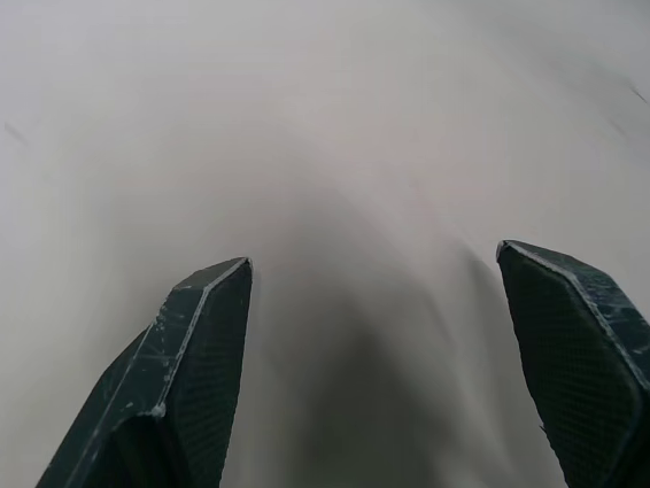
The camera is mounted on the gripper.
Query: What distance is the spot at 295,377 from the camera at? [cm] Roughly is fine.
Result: I'd say 10 centimetres.
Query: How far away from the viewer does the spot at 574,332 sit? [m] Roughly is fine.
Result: Approximately 0.07 metres.
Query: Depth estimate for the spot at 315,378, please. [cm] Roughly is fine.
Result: Looks like 10 centimetres.
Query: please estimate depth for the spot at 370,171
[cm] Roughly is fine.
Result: It's 13 centimetres away.
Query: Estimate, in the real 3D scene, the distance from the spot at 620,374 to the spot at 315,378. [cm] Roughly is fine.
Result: Roughly 6 centimetres.
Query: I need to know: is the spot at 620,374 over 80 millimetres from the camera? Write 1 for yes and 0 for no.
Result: 0
